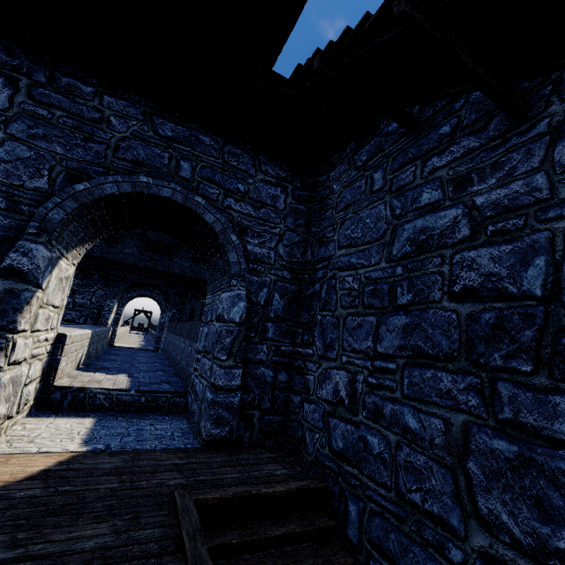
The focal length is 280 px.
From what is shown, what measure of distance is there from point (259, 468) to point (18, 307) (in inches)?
161

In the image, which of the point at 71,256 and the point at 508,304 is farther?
the point at 71,256

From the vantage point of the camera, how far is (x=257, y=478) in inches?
155

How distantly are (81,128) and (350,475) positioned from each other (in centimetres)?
667

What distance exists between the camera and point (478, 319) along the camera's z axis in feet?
9.12

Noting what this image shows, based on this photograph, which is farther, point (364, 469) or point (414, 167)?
point (414, 167)

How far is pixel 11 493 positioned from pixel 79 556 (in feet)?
4.46

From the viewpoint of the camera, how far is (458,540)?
99.8 inches

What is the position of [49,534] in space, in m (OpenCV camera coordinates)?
(-2.04, 2.21, 2.47)

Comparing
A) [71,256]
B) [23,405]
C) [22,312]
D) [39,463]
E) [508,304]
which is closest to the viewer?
[508,304]

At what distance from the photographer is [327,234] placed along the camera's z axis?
566 cm

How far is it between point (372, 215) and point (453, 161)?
1336 mm

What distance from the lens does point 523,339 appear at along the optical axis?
2428 mm

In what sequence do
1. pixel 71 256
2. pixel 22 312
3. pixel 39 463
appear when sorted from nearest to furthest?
pixel 39 463
pixel 22 312
pixel 71 256

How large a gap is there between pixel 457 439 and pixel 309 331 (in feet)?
10.1

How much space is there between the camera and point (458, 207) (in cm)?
323

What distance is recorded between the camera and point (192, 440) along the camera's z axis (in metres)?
5.08

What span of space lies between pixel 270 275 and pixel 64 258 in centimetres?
374

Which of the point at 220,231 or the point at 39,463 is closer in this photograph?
the point at 39,463

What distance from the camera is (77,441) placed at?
437 centimetres

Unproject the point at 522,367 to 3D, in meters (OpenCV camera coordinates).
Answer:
(2.03, 0.72, 2.39)

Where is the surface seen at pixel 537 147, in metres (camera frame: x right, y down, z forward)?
(2.38, -1.26, 2.64)

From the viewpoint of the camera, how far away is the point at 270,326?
566 cm
